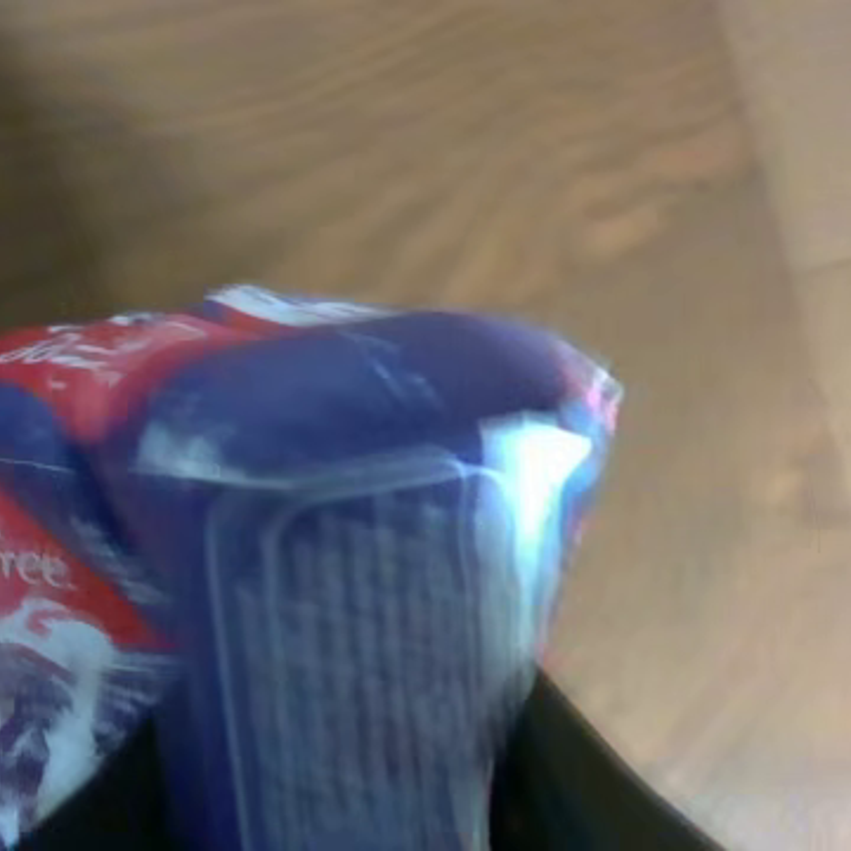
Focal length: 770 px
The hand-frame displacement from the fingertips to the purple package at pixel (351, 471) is 0.1 cm right, 4.3 cm up and 2.0 cm back.
